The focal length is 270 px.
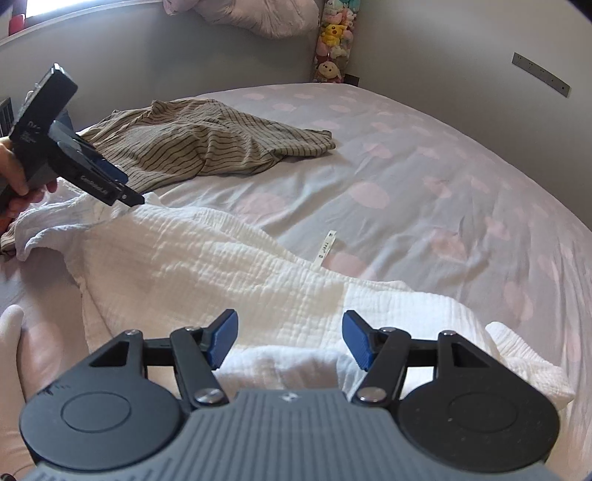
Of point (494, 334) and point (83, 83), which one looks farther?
point (83, 83)

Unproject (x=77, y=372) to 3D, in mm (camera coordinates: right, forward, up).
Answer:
(-56, 51, -32)

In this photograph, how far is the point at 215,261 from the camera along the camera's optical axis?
0.24 meters

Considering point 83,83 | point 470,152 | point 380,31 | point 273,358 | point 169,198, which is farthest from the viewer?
point 380,31

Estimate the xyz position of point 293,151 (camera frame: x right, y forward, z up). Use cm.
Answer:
(0.4, 43.4, 16.2)

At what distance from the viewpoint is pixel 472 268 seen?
31.9cm

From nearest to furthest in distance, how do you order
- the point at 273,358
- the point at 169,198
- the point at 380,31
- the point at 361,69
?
the point at 273,358 → the point at 169,198 → the point at 380,31 → the point at 361,69

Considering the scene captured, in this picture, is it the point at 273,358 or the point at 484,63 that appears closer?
the point at 273,358

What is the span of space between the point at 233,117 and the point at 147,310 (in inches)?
17.13

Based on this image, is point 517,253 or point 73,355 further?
point 517,253

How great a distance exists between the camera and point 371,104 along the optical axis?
84.7 cm

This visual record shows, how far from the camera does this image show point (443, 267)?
0.31 metres

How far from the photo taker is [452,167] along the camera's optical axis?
55.5 centimetres

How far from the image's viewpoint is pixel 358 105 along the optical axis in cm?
79.3

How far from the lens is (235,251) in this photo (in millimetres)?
255

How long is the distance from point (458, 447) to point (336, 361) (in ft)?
0.42

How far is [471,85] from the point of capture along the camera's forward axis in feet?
3.85

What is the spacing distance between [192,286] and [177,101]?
1.746 ft

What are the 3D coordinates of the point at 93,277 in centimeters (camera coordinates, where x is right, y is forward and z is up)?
(-19.3, 21.7, -2.7)

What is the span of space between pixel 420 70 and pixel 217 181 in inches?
68.18

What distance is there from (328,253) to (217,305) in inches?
5.31

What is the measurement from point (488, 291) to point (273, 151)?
1.242 ft

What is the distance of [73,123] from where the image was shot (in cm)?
93.9
